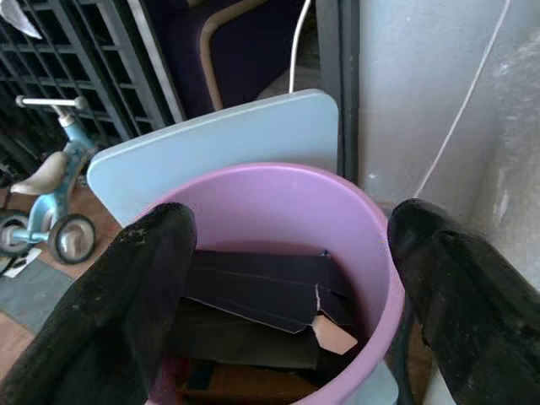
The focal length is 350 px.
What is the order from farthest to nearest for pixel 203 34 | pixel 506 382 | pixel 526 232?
pixel 203 34 → pixel 526 232 → pixel 506 382

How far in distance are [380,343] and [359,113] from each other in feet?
2.262

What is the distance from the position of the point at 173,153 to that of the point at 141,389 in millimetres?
445

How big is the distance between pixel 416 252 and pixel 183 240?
5.9 cm

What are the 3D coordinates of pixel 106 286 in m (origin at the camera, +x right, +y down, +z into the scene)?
(-0.030, 0.015, 0.061)

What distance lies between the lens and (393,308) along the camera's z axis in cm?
26.1

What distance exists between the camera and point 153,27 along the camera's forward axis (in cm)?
105.0

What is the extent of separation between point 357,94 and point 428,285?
2.570ft

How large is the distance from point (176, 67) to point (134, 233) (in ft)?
4.253

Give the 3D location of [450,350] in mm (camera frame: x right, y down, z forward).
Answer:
(37, 31, 70)

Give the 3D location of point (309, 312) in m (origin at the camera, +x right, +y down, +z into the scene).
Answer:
(0.040, 0.122, 0.375)

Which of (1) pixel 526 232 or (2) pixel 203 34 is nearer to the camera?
(1) pixel 526 232

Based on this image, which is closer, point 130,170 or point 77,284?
point 77,284

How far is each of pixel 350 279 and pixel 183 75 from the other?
1085 mm

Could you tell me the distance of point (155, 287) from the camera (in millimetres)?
69

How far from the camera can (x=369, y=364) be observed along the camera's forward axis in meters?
0.228

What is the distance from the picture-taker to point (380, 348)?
0.779 ft

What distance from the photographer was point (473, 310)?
0.206 feet

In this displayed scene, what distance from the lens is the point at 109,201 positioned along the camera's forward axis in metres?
0.510

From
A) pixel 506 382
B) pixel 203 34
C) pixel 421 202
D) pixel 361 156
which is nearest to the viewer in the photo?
pixel 506 382

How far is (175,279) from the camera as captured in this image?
0.267 ft

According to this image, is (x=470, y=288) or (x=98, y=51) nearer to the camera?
(x=470, y=288)

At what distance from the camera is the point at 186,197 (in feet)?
1.468
